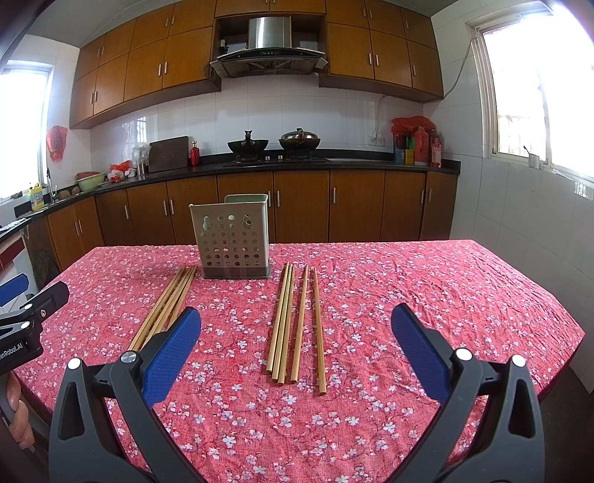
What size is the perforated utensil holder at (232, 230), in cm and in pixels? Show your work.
Actual size ≈ 15.5 cm
Edges: (228, 195), (231, 278)
Size in the image = √((231 − 228)² + (278 − 195)²) = 83 px
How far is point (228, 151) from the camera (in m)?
1.873
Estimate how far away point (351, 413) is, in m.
0.172
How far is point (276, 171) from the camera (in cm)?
144.6
